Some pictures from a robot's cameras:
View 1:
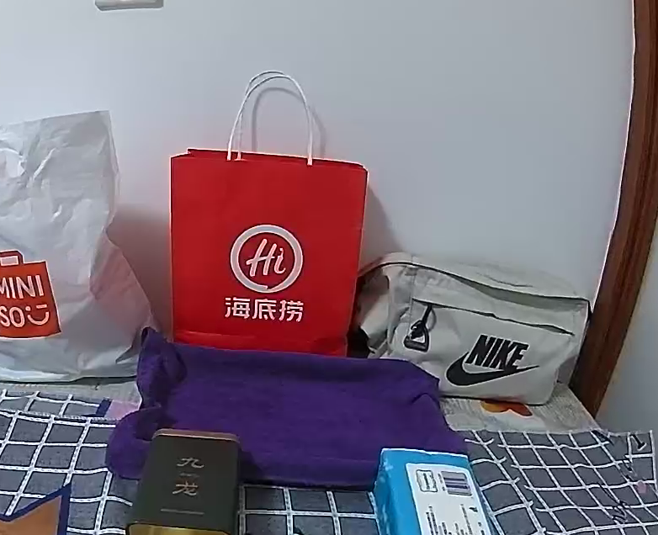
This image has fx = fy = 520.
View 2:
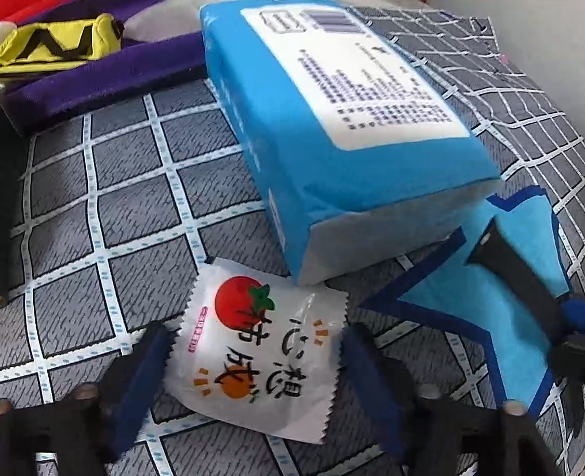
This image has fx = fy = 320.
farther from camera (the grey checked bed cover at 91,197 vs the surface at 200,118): The surface at 200,118
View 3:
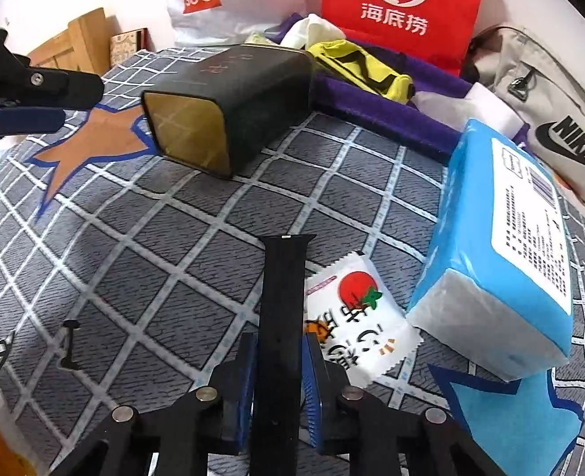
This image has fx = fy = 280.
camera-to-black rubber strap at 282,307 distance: 12.9 cm
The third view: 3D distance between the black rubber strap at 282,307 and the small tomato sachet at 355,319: 3.6 cm
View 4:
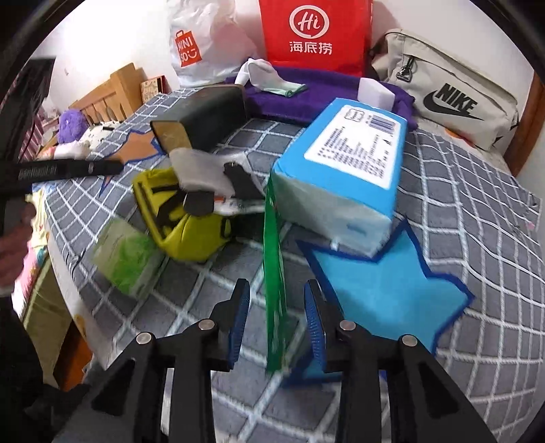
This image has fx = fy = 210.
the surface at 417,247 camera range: 15.8 cm
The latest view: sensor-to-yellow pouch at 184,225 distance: 13.4 cm
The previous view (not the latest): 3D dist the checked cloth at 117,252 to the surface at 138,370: 7.3 cm
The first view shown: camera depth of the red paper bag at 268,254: 62.2 cm
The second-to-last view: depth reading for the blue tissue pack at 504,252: 9.2 cm
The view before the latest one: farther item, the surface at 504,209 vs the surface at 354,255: The surface at 354,255
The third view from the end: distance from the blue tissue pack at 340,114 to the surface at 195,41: 12.9 cm
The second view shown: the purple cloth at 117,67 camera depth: 15.3 cm
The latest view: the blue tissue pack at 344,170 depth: 13.4 cm
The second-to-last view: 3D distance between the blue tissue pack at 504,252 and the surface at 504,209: 2.9 cm
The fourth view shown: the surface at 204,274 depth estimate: 16.1 cm
